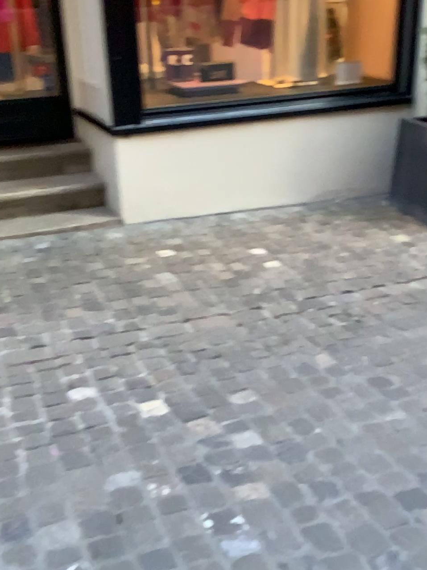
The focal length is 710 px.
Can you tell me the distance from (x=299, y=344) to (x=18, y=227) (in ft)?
6.95

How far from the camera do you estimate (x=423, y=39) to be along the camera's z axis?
4388 millimetres

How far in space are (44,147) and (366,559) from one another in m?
3.78

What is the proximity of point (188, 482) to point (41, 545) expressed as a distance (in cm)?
45

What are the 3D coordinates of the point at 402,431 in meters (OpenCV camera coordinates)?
(0.61, 0.48, 2.28)

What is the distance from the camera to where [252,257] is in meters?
4.00

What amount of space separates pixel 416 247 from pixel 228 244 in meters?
1.12

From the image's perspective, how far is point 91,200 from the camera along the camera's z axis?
4.59 m

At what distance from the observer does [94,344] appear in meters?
3.01

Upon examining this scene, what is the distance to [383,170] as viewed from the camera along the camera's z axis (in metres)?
4.95

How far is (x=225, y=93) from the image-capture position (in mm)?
4786

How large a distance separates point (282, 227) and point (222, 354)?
1.75 meters

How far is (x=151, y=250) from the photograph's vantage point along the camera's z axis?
4.04 m

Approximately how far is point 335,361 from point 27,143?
2.93 metres

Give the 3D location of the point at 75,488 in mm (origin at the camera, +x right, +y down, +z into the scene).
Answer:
(-396, 581, 2031)

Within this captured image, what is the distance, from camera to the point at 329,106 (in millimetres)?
4665

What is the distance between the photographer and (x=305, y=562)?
1.72 meters

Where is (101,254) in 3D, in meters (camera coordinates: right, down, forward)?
(-0.63, -0.17, 3.98)
